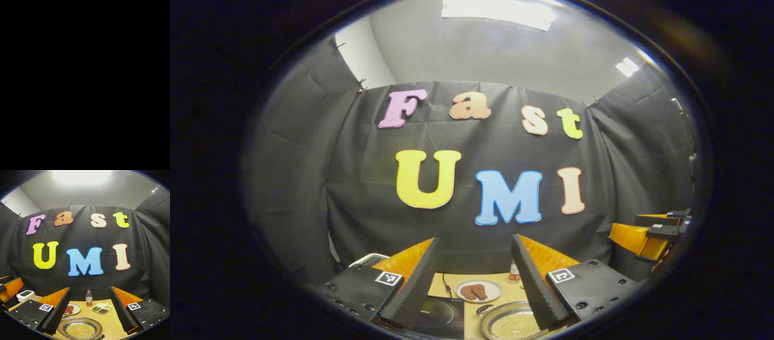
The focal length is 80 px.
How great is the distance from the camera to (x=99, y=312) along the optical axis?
17.52 inches

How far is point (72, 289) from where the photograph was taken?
28.01 inches

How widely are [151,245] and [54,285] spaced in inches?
47.65

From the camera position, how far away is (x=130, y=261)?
699 millimetres

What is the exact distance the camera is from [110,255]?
734mm

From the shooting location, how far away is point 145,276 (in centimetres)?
60.0

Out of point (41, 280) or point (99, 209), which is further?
point (99, 209)

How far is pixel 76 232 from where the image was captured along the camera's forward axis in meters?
0.78

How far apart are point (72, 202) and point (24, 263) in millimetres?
1417

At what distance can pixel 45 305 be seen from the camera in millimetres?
64

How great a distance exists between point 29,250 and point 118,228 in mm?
1091

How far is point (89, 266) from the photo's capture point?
2.412ft

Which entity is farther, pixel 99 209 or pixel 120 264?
pixel 99 209

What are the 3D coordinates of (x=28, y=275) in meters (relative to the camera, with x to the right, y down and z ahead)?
(-0.674, 0.267, 0.683)

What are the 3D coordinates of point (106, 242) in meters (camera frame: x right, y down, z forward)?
(0.227, -0.151, 0.756)

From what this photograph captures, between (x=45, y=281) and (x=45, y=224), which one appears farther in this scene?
(x=45, y=224)

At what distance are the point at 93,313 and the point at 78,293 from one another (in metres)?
0.30

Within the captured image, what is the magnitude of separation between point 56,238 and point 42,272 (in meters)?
0.44

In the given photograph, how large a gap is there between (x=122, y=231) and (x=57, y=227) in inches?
29.33

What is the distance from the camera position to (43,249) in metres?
0.74

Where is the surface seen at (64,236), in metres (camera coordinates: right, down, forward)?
(-0.224, -0.227, 0.775)
